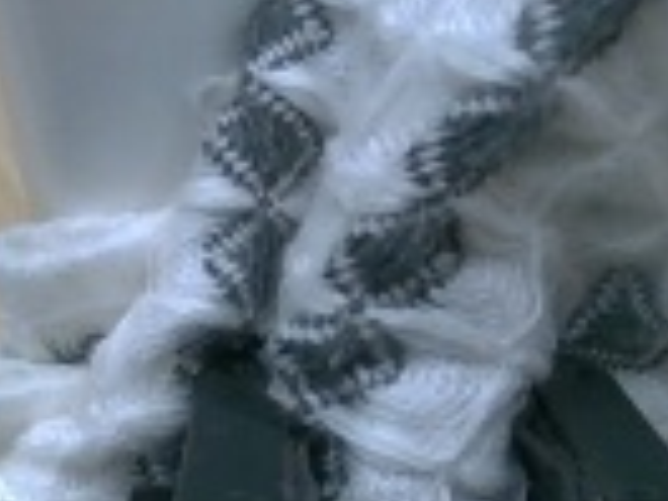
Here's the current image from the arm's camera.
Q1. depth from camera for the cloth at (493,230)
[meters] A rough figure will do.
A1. About 0.08 m from the camera.

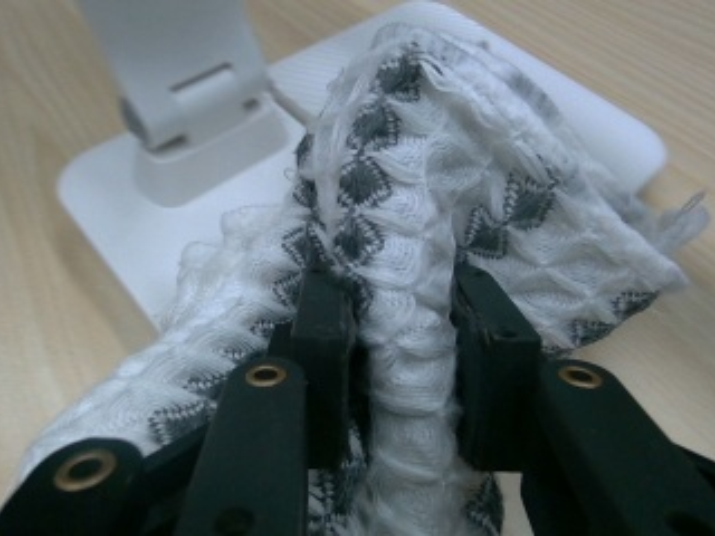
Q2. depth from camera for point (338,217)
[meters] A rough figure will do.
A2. About 0.09 m from the camera.

